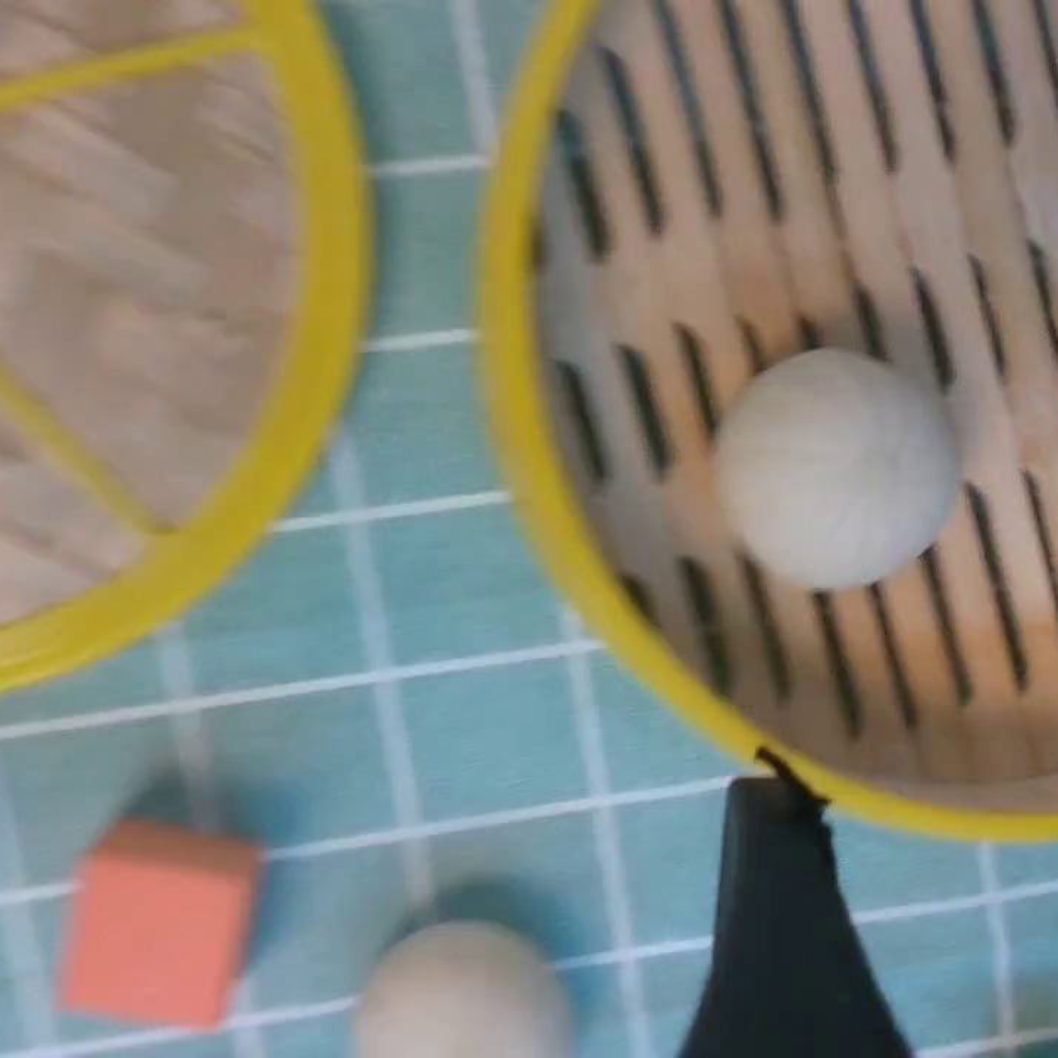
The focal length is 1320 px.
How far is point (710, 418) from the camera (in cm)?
29.0
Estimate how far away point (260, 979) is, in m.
0.32
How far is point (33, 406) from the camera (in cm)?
27.3
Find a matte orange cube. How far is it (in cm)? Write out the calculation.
Position in the image: (162, 879)
Opposite edges: (72, 910), (246, 939)
Apparent size = sqrt((246 - 72)^2 + (939 - 910)^2) = 176 px
Actual size: about 3.6 cm
Depth = focal length * actual size / apparent size = 1320 * 3.6 / 176 = 27.0 cm
